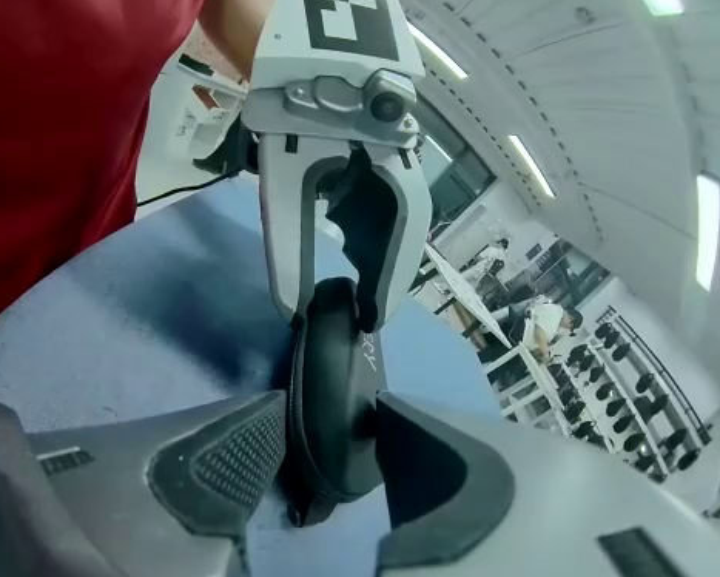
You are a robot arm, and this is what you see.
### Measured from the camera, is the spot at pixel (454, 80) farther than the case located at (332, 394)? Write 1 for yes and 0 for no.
1

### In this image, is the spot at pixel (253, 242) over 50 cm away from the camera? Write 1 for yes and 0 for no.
0

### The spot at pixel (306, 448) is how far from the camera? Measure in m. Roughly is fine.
approx. 0.09 m

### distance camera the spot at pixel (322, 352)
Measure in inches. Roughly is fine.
approx. 4 in

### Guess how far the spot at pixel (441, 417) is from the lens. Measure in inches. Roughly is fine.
approx. 3 in

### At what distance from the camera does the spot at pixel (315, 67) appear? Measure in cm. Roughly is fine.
approx. 8 cm

